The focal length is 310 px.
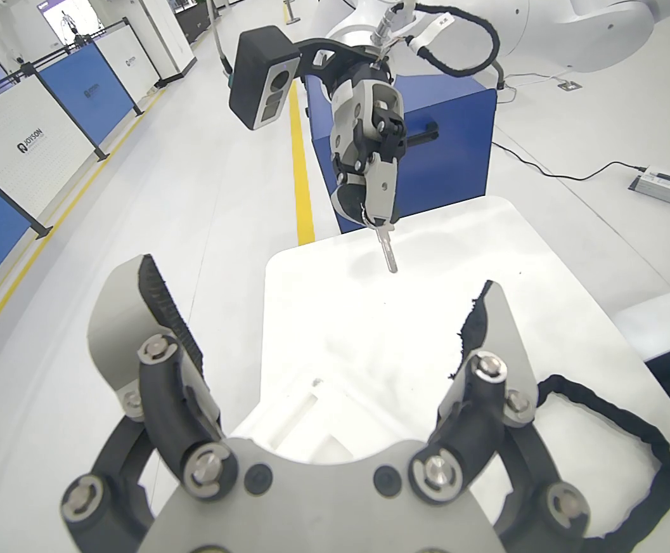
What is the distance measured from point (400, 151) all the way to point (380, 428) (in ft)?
1.224

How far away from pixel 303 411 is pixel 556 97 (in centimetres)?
262.1

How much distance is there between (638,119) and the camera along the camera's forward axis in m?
1.667

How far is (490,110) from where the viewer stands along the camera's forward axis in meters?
0.641

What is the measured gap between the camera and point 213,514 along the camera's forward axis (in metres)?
0.055

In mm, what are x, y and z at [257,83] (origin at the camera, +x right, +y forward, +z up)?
(-54, 202, 135)

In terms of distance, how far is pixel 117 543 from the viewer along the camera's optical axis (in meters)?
0.057

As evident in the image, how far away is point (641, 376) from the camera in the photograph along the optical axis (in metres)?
0.417

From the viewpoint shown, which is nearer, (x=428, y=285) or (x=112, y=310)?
(x=112, y=310)

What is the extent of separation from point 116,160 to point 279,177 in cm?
248.7

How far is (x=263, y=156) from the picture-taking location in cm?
242.1

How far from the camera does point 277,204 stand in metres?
1.959

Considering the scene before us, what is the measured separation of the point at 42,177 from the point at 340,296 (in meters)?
3.612

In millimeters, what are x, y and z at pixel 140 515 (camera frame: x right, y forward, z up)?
(-47, 69, -58)

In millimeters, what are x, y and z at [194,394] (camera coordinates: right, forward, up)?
(-39, 84, -33)

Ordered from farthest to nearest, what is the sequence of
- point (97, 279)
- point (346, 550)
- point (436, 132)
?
point (97, 279) → point (436, 132) → point (346, 550)

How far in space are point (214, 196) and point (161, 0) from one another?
15.569 feet

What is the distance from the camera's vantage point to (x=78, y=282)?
195.7 cm

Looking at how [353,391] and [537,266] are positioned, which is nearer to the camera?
[353,391]

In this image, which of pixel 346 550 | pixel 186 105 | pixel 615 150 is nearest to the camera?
pixel 346 550

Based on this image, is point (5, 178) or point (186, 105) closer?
point (5, 178)

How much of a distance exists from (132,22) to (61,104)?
240.6cm

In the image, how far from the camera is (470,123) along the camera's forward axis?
0.662 meters
